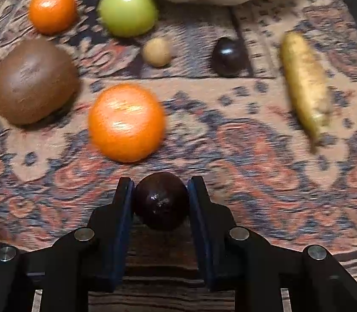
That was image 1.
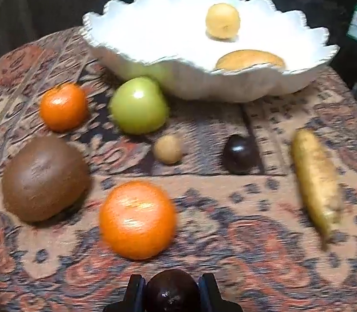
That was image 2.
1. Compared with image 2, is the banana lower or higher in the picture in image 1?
higher
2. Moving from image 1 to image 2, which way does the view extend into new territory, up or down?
up
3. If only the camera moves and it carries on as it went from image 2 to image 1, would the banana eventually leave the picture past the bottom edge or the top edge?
the top edge
